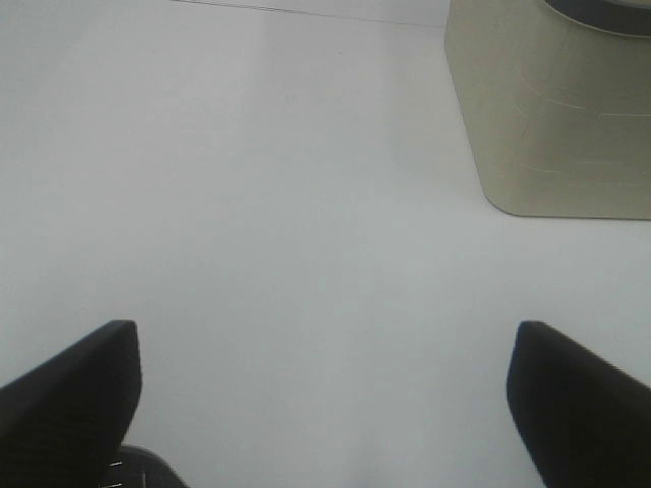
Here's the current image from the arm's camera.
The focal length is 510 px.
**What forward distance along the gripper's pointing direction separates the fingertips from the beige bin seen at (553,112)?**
27.5 cm

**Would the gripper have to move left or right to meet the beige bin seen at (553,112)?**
right

